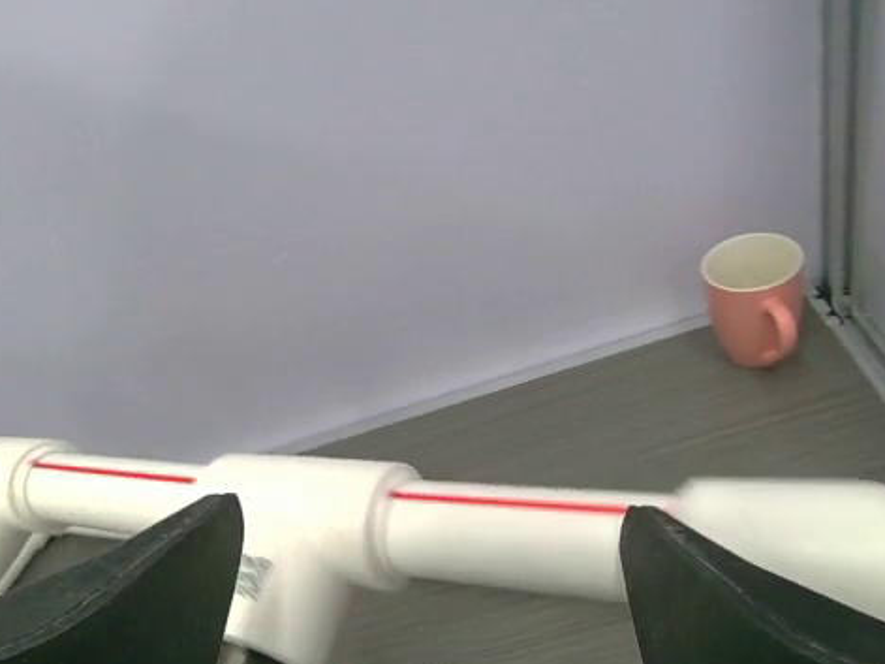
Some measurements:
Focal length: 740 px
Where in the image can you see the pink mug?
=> column 754, row 298
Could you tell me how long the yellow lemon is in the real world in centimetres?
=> I can't tell, because I don't see any yellow lemon.
